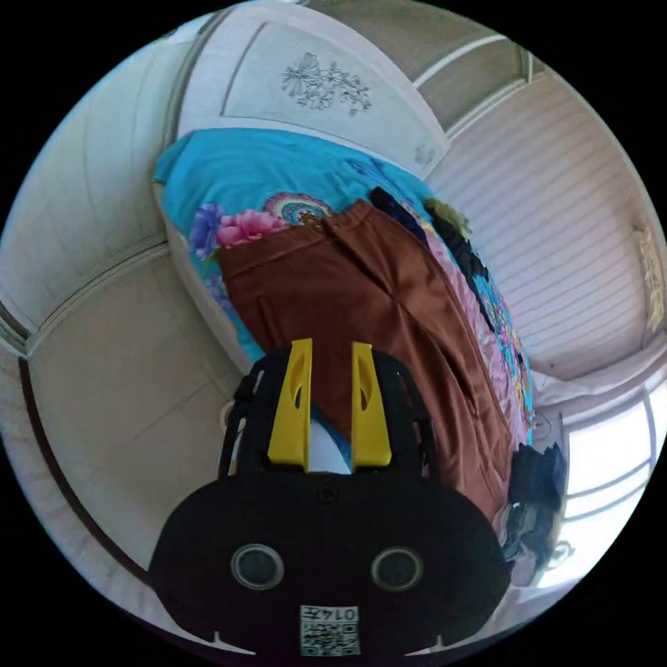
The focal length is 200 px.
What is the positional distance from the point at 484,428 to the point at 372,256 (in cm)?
56.6

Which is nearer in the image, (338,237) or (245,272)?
(245,272)

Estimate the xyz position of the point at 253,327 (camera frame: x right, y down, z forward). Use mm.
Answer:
(-112, -18, 253)

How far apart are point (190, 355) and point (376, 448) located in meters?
0.825

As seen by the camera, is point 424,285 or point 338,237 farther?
point 424,285

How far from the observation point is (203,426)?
1.945 ft

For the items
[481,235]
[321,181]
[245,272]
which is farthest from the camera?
[481,235]

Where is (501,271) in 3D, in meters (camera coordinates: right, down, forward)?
(1.678, -0.702, 1.479)

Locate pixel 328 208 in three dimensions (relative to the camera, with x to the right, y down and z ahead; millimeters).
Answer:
(-15, -315, 403)

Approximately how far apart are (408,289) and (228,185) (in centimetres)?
42.2

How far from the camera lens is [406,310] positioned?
331 millimetres

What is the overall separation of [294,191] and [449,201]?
6.346ft

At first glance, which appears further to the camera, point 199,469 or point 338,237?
point 199,469

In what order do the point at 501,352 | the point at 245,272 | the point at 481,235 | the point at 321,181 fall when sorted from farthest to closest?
the point at 481,235 > the point at 501,352 > the point at 321,181 > the point at 245,272

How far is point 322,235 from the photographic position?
1.049ft

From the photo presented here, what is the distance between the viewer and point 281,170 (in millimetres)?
368

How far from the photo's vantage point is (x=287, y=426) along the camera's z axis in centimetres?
7.0

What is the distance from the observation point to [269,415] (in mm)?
73

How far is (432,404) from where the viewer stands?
11.86 inches

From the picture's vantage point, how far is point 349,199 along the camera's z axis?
47.2 centimetres

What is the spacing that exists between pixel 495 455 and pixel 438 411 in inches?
19.81

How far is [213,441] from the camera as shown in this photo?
0.592 m

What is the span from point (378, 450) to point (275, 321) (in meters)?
0.221
